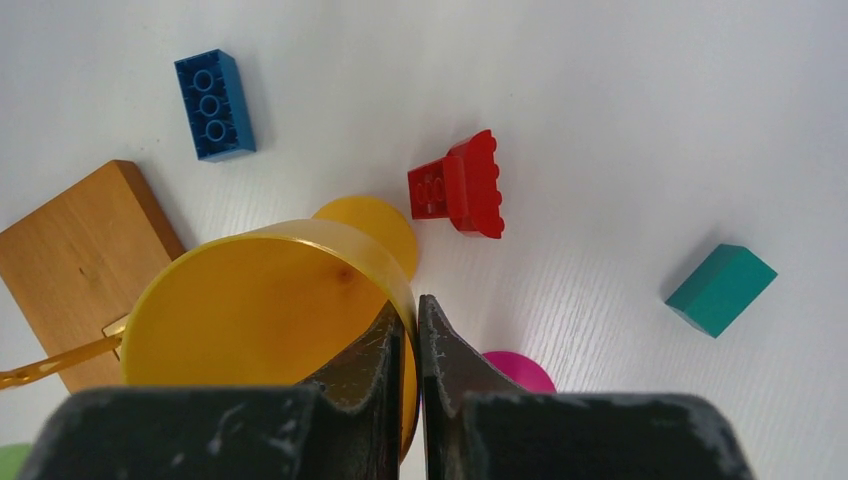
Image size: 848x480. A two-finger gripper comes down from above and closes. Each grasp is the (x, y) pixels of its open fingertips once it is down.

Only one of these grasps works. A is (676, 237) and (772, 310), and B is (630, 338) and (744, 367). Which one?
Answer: A

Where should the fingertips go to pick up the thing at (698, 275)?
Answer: [[672, 260], [753, 313]]

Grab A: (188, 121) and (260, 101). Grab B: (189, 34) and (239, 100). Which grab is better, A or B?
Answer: A

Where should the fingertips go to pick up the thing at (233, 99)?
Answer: [[182, 149], [272, 85]]

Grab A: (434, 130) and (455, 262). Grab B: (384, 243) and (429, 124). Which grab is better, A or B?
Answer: A

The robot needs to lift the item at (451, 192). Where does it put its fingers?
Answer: [[424, 235], [496, 115]]

